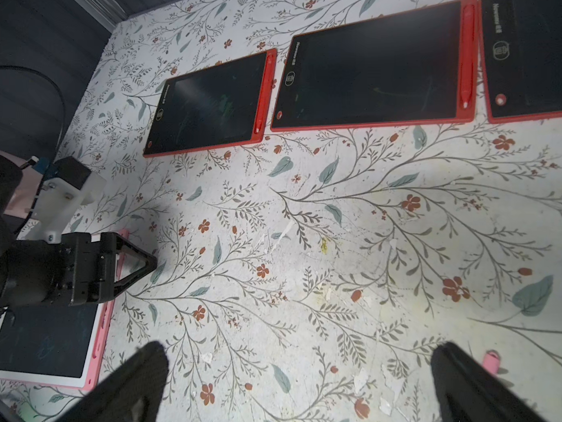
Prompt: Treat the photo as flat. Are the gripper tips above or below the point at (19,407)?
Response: above

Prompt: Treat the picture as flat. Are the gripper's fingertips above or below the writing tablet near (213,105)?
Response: below

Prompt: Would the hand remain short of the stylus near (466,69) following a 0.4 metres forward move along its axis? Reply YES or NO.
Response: NO

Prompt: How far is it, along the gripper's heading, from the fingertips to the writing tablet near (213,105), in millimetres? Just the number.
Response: 356

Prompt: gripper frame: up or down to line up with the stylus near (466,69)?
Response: up

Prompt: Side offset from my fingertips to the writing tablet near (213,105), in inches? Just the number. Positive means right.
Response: -5.3

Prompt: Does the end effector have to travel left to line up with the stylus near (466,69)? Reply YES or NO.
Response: NO

